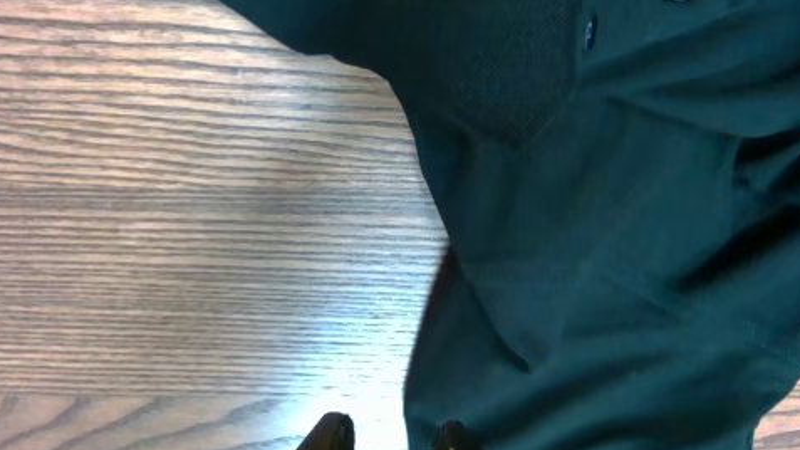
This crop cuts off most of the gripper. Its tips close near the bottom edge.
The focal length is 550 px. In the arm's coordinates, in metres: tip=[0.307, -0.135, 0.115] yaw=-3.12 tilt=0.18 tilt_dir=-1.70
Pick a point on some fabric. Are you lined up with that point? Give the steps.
Fabric: pixel (680, 168)
Going straight down, the gripper lands at: (384, 246)
Offset right in the image: about 0.106 m
Offset up in the image: about 0.034 m
Image right, in the arm's axes = (cos(yaw), sin(yaw)) = (cos(-3.12), sin(-3.12)) = (-1.000, -0.022)
Image up, in the arm's axes = (-sin(yaw), cos(yaw)) = (0.022, -1.000)
Move = offset right * image right + offset up * image up = 0.106 * (-1.000, -0.022) + 0.034 * (0.022, -1.000) = (-0.105, -0.036) m
Target = tip + move = (0.307, -0.135) + (-0.105, -0.036) = (0.202, -0.171) m
Length of the move = sqrt((-0.105)^2 + (-0.036)^2) = 0.111 m
Lined up (within 0.02 m)? 0.111 >= 0.02, so no
